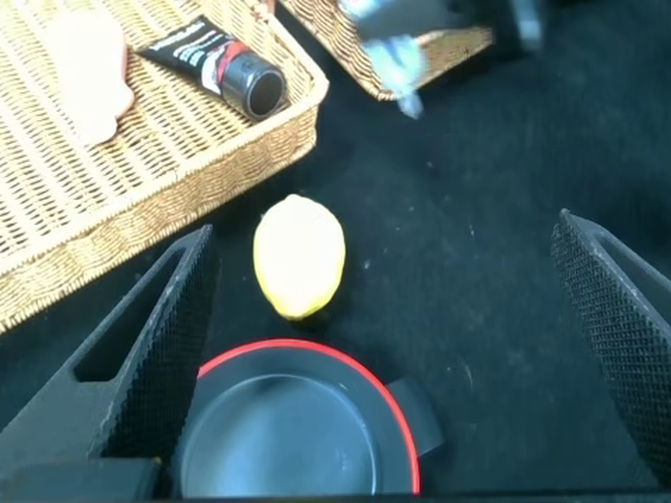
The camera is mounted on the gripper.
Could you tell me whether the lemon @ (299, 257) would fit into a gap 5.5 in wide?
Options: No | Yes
Yes

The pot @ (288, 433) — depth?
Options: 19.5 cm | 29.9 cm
29.9 cm

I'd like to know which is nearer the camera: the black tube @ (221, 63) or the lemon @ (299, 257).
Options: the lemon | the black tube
the lemon

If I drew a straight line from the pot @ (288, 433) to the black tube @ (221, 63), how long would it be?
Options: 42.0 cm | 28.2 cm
28.2 cm

